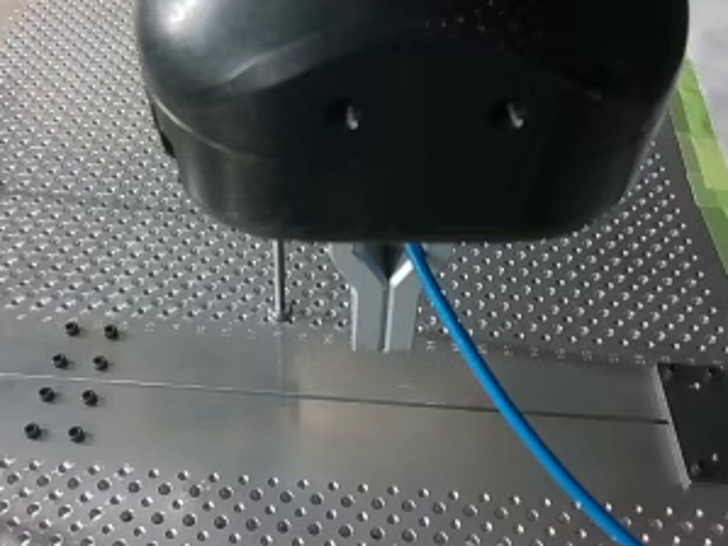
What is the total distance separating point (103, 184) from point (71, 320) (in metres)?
0.164

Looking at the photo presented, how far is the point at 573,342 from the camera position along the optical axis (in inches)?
23.24

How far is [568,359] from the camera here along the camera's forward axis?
578mm

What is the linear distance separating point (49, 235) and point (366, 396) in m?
0.311

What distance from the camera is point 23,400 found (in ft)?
1.689

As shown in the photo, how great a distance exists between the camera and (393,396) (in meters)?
0.544

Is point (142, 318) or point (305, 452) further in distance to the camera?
point (142, 318)

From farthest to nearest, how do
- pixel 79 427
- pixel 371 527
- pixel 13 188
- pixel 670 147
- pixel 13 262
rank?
pixel 670 147 > pixel 13 188 > pixel 13 262 > pixel 79 427 > pixel 371 527

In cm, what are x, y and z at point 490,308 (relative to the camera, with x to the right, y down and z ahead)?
(10.3, 2.9, 60.9)

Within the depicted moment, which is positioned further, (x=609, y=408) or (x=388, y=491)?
(x=609, y=408)

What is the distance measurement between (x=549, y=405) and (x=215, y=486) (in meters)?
0.246

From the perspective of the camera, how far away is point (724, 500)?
0.505m

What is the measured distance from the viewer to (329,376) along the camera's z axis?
1.807 ft

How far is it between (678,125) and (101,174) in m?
0.590

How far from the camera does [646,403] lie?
554 mm

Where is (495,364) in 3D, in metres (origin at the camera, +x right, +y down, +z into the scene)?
(0.100, 0.070, 0.570)

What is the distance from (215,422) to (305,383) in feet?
0.236

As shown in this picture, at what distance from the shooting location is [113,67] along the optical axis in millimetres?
807

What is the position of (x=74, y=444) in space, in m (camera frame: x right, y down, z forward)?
(-0.198, 0.117, 0.496)

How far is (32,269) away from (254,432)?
0.244m

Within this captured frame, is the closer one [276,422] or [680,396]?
[276,422]

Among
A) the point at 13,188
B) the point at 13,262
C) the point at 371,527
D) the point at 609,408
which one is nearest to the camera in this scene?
the point at 371,527

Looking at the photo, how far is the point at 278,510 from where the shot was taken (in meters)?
0.475
